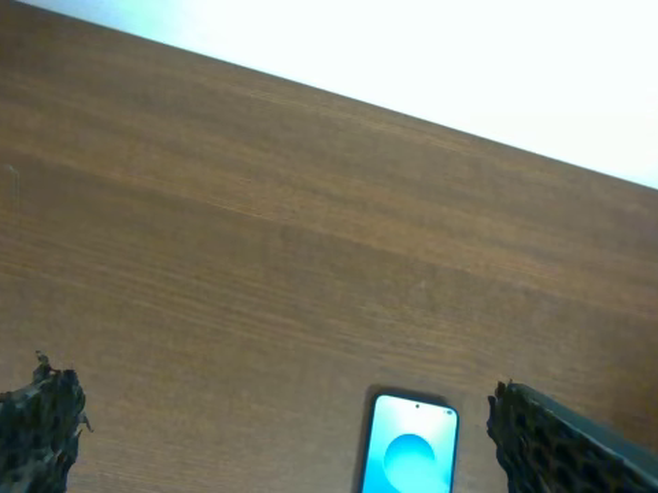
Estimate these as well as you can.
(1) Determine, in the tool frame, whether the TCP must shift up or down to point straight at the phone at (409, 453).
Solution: Move the gripper down.
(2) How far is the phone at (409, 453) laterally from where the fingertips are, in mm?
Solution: Just about 94 mm right.
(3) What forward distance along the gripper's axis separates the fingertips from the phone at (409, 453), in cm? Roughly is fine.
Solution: Roughly 18 cm.
